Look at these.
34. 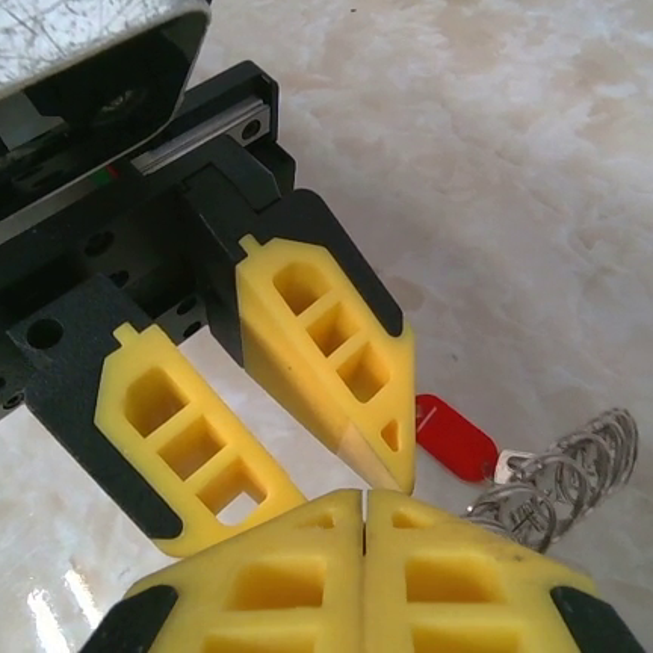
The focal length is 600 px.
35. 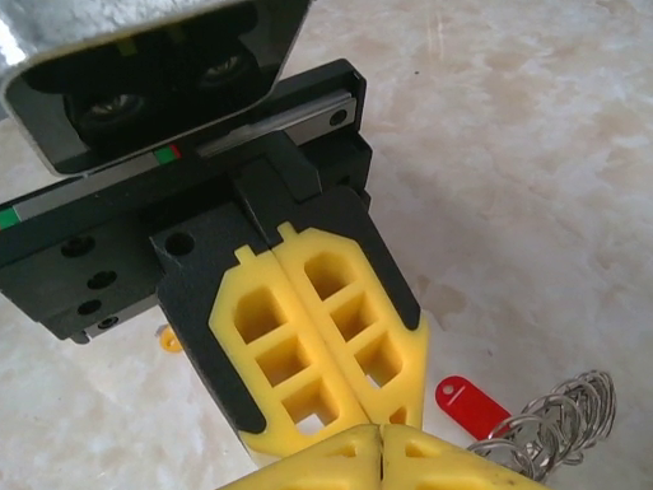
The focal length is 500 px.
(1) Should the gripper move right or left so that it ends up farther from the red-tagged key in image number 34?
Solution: left
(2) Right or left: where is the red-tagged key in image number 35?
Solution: right
